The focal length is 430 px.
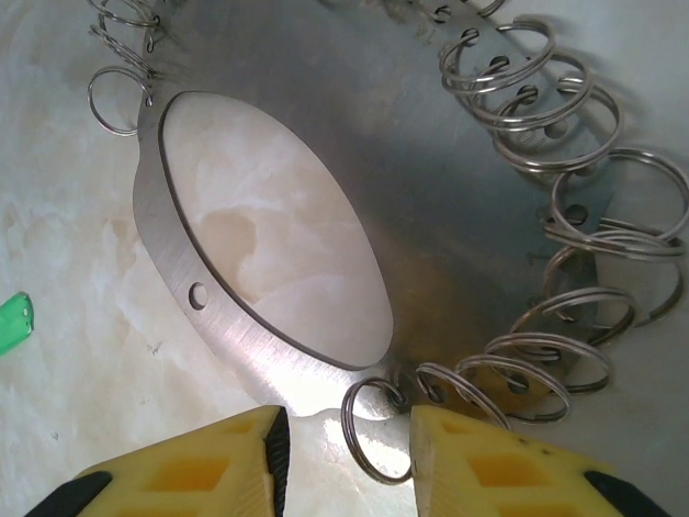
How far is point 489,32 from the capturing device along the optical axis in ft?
0.318

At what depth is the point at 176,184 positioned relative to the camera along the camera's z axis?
15.1 cm

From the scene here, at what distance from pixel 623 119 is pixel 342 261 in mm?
69

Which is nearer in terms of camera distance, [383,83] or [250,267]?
[383,83]

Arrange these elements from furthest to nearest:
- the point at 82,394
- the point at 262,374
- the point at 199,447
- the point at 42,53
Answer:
the point at 42,53 > the point at 82,394 > the point at 262,374 > the point at 199,447

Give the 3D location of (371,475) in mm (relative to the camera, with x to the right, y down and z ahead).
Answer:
(7, 55, 108)

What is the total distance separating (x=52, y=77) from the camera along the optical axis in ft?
0.649

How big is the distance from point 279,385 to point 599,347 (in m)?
0.083

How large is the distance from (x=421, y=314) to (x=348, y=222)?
0.031m

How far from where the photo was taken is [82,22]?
0.607 feet

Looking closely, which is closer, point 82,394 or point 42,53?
point 82,394

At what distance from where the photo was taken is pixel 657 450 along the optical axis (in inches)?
3.10

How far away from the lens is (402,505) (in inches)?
4.12

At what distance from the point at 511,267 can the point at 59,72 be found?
8.34 inches

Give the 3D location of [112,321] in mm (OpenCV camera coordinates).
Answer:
(-91, 25, 169)

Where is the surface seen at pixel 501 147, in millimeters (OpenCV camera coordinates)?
(35, -24, 95)

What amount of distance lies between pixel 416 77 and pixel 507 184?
3.6cm

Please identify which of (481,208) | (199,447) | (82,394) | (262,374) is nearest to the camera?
(199,447)

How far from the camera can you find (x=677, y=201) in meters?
0.079

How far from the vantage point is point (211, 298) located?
0.460ft

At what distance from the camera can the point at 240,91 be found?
13.6 centimetres

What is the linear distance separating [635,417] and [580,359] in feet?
0.045

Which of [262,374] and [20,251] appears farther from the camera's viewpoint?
[20,251]
